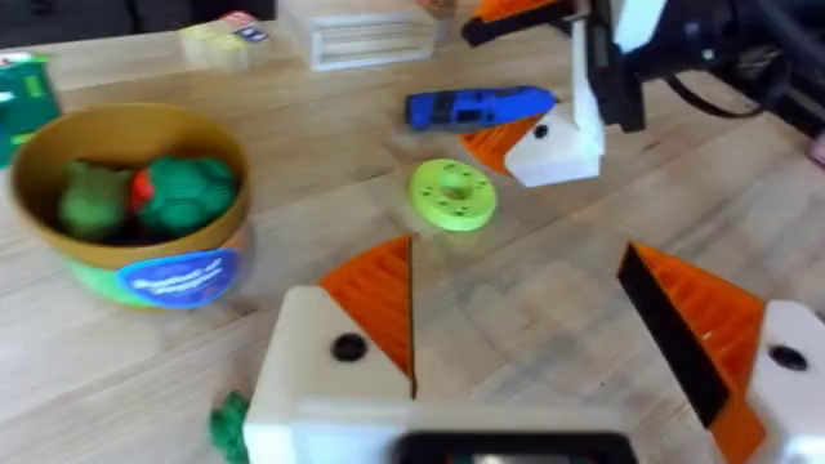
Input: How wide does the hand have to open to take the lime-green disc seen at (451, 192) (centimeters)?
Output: Roughly 9.0 centimeters.
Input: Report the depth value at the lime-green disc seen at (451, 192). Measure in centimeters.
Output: It's 49.1 centimeters away.
